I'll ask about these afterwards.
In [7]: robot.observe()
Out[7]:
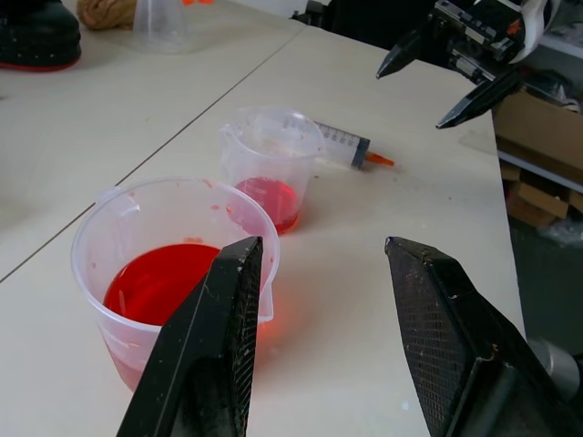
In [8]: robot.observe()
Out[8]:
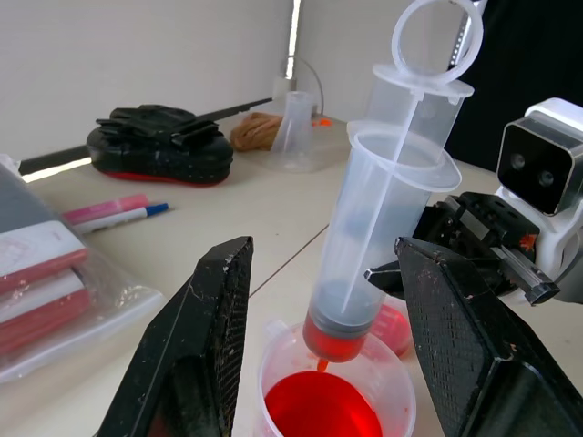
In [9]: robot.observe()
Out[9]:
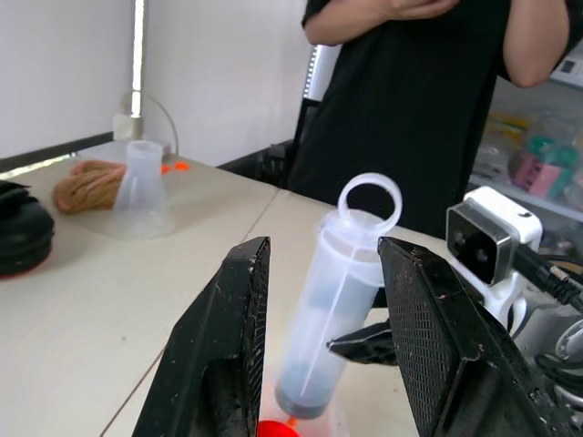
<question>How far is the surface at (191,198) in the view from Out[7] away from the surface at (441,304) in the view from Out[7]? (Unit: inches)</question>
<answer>6.7</answer>
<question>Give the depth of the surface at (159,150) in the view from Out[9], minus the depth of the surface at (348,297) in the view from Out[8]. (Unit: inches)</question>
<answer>12.9</answer>
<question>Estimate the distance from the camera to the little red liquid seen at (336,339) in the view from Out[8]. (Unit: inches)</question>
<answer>7.8</answer>
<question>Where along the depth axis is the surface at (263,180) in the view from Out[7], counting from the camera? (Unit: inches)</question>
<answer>11.4</answer>
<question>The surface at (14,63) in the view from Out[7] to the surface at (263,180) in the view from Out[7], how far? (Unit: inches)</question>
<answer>14.0</answer>
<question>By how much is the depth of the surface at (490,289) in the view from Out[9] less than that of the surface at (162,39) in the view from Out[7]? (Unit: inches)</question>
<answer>12.1</answer>
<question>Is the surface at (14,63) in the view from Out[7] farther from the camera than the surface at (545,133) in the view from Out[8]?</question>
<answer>Yes.</answer>
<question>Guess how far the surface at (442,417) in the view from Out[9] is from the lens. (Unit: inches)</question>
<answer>2.6</answer>
